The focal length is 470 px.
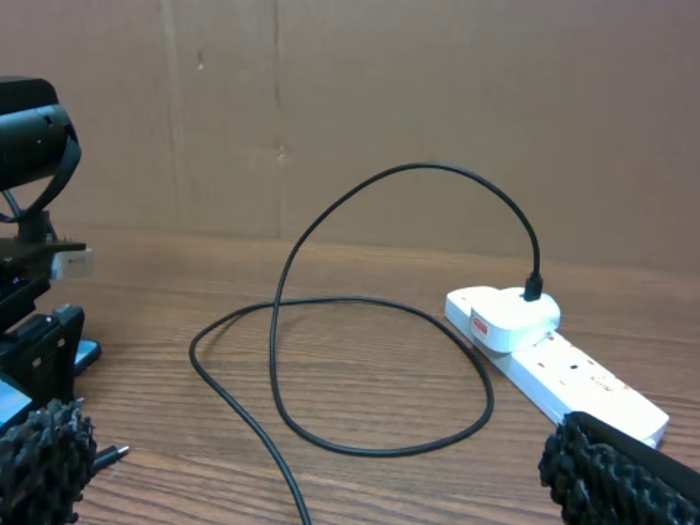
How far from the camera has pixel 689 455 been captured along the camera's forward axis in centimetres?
33.0

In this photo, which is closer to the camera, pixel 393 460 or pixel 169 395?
pixel 393 460

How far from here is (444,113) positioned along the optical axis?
0.559m

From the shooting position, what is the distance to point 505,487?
0.987 ft

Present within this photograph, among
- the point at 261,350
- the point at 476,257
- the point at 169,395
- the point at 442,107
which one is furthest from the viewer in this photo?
the point at 476,257

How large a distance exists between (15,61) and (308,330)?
539 mm

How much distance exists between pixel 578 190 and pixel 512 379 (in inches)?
11.61

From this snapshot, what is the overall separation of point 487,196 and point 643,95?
0.193 m

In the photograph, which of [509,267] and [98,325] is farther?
[509,267]

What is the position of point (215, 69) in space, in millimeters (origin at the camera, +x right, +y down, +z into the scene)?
(-166, -237, 571)

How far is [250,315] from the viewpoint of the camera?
473mm

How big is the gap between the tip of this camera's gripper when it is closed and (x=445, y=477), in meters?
0.245

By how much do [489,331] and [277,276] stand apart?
10.19 inches

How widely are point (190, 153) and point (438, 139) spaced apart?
1.054ft

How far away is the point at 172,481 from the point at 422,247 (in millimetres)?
426

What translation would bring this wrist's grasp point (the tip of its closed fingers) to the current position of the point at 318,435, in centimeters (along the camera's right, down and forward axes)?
(-1.8, 8.8, 24.0)

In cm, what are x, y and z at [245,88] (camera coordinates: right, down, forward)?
(-12.9, -21.5, 57.6)

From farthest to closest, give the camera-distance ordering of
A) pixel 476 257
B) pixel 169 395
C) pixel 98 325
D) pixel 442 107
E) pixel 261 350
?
pixel 476 257 > pixel 442 107 > pixel 98 325 > pixel 261 350 > pixel 169 395

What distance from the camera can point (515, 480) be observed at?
30.6 centimetres

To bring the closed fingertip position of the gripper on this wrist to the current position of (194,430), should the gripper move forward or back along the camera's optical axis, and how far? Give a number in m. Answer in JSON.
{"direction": "forward", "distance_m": 0.239}

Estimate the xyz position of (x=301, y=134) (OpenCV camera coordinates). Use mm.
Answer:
(-62, -160, 590)

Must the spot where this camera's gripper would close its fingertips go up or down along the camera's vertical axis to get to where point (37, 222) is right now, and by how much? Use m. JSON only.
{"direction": "up", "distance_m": 0.065}

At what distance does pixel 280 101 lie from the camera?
1.894 ft

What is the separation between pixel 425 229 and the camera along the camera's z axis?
0.620m

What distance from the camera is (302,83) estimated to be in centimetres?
56.5

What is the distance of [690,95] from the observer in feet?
1.708

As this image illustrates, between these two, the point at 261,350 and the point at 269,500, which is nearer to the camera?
the point at 269,500
